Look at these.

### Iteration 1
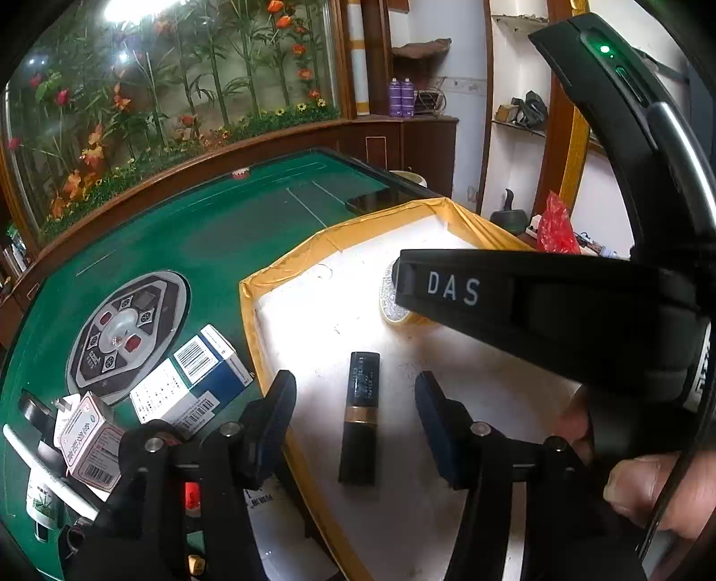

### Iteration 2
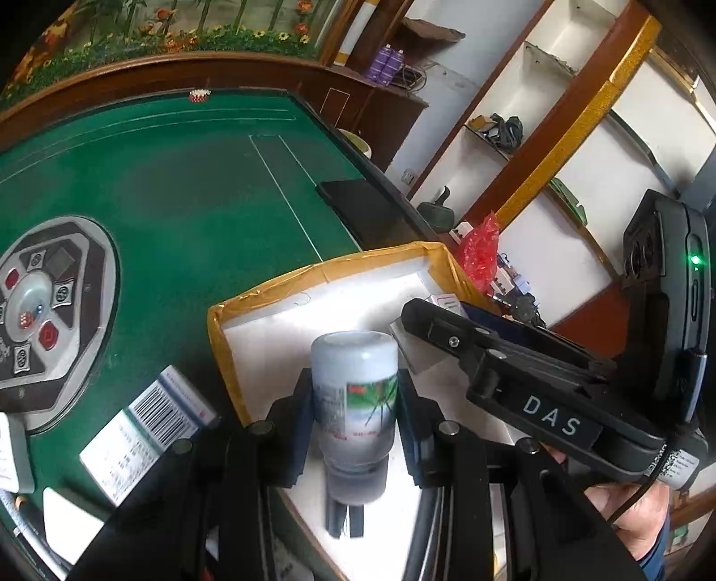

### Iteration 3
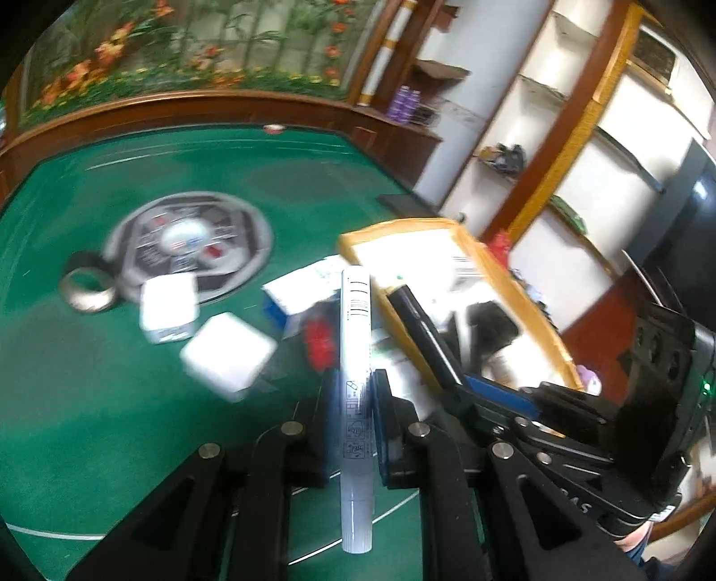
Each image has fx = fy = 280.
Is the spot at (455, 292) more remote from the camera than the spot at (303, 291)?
Yes.
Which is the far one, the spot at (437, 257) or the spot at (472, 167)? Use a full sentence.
Of the spot at (437, 257) and the spot at (472, 167), the more distant from the viewpoint is the spot at (472, 167).
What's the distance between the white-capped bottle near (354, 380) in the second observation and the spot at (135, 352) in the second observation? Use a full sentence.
Between the white-capped bottle near (354, 380) in the second observation and the spot at (135, 352) in the second observation, the distance is 14.0 cm.
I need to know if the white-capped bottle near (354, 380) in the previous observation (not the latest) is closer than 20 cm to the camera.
Yes.
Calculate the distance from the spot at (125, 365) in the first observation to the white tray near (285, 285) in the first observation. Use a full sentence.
The distance from the spot at (125, 365) in the first observation to the white tray near (285, 285) in the first observation is 18.4 cm.
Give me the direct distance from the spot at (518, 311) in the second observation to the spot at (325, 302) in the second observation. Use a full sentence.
As the crow flies, the spot at (518, 311) in the second observation to the spot at (325, 302) in the second observation is 104.4 cm.
